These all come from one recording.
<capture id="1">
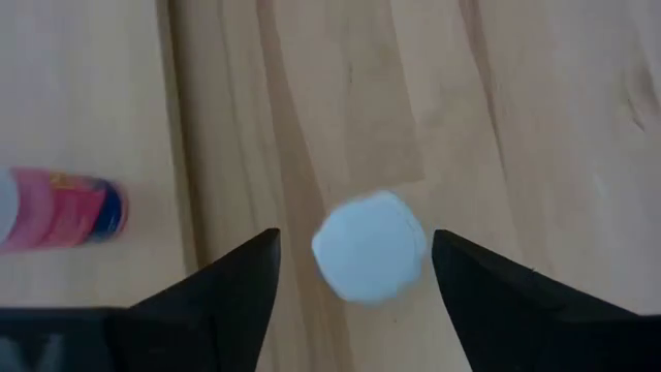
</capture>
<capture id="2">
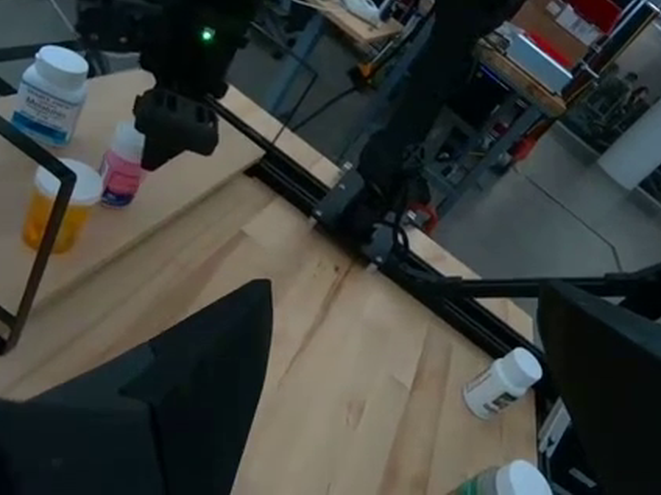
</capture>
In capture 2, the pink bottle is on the left.
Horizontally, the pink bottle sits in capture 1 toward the left.
